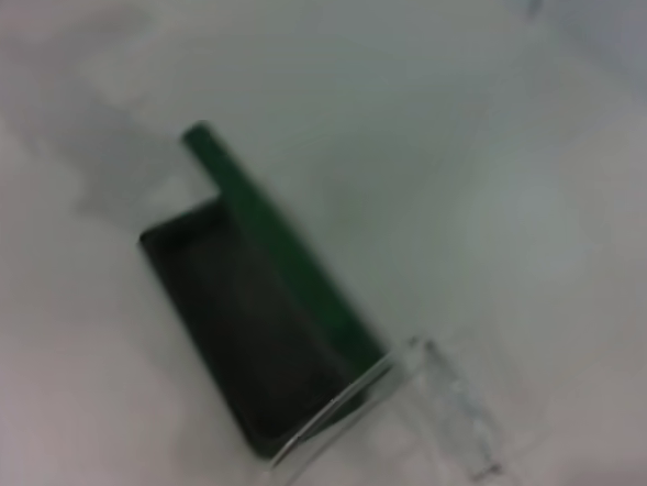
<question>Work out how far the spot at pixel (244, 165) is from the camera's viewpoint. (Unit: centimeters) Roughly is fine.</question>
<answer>around 45 cm</answer>
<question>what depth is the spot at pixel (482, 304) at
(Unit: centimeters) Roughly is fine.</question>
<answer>around 38 cm</answer>
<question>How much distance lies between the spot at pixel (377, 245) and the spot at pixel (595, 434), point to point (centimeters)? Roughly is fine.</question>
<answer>around 16 cm</answer>
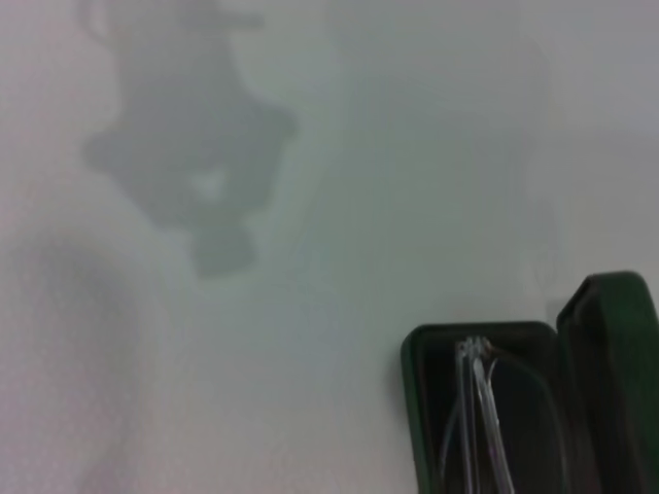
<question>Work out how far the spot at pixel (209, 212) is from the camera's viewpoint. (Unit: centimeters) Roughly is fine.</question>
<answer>around 27 cm</answer>
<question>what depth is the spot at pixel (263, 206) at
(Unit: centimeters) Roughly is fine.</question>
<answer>around 28 cm</answer>
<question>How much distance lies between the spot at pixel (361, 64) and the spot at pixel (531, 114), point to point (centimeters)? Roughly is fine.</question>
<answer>around 9 cm</answer>
